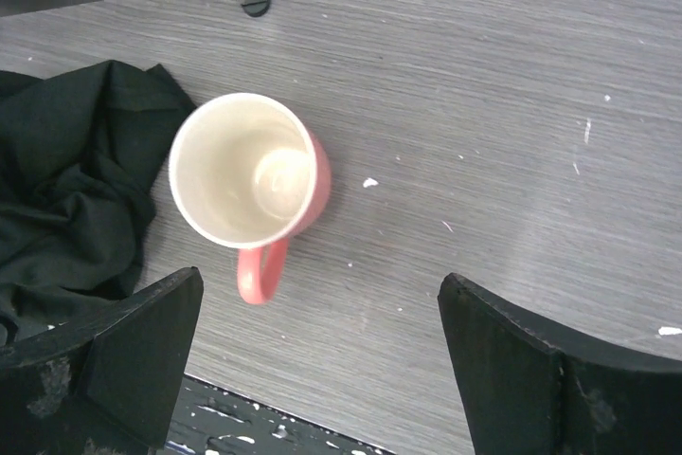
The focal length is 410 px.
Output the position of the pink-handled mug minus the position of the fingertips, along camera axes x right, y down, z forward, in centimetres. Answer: (-5.3, -7.0, 15.0)
